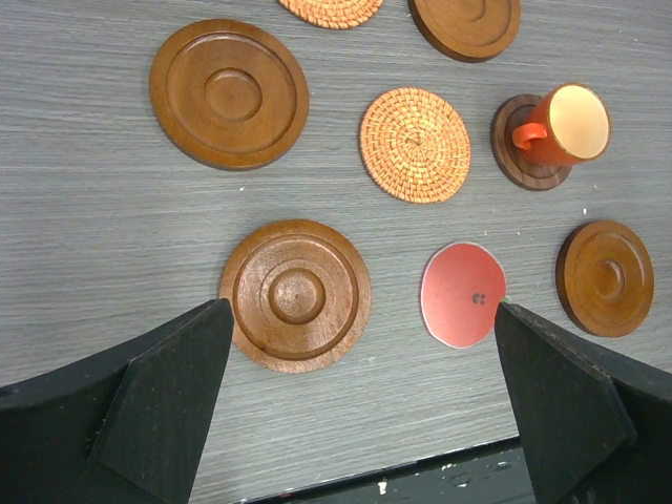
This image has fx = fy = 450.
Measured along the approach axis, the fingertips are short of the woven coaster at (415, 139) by 23 centimeters.
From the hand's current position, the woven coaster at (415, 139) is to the right.
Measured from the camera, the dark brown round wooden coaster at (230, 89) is 32 centimeters away.
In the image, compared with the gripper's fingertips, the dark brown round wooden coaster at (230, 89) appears higher.
